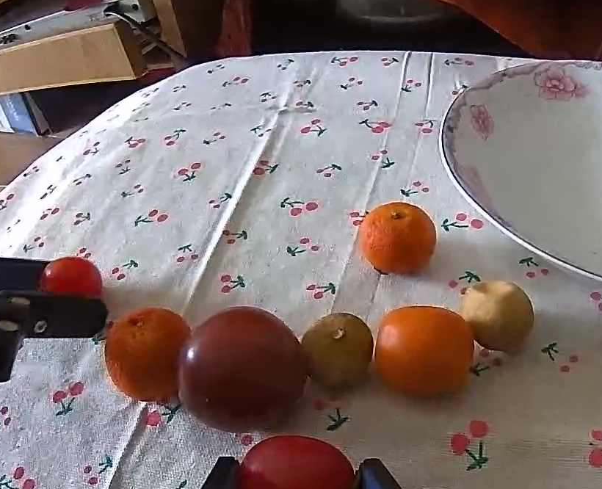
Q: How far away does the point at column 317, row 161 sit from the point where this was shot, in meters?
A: 0.296 meters
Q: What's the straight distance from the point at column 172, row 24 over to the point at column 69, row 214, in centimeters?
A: 24.4 centimeters
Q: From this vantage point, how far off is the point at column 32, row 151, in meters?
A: 0.739 meters
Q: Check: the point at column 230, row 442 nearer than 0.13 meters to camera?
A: no
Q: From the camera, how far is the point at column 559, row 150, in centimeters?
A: 25.8 centimeters
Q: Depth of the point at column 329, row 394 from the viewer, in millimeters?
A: 187 millimeters
